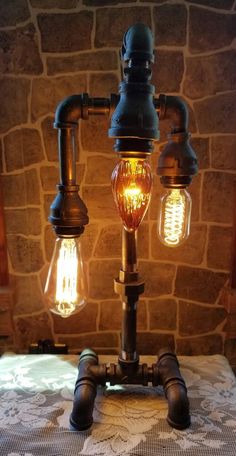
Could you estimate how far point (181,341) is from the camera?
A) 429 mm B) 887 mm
B)

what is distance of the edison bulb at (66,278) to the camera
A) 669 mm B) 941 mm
A)

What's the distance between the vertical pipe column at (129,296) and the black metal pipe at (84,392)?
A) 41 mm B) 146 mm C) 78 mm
B)

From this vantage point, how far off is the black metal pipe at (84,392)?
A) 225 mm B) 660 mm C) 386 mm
B)

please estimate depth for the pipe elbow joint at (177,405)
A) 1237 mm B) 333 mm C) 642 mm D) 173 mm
C)

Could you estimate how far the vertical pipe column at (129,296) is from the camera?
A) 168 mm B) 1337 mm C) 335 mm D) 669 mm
D)

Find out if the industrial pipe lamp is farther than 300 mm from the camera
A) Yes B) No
A)

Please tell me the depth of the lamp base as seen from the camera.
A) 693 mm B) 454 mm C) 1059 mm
A)

